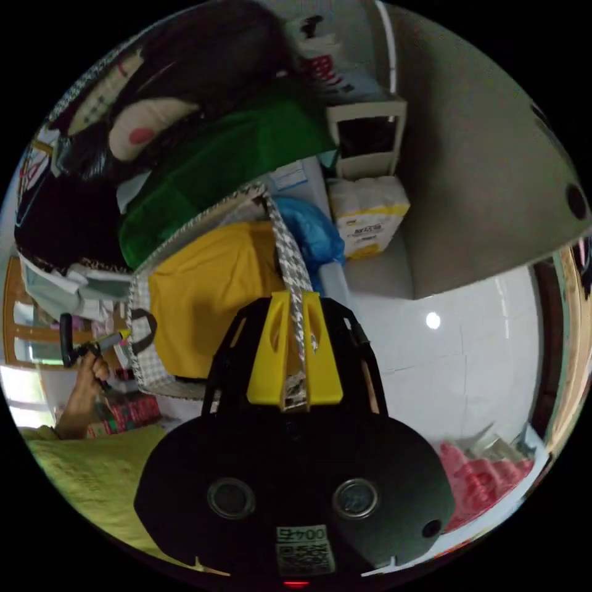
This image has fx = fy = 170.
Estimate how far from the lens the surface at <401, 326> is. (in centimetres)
Around 105.6 cm

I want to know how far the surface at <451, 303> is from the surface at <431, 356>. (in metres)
Around 0.434 m

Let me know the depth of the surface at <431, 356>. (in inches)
Around 39.1 in

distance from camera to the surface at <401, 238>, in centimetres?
Around 111.3 cm

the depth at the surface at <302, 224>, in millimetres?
Around 478 mm

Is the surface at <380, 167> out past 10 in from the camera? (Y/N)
Y

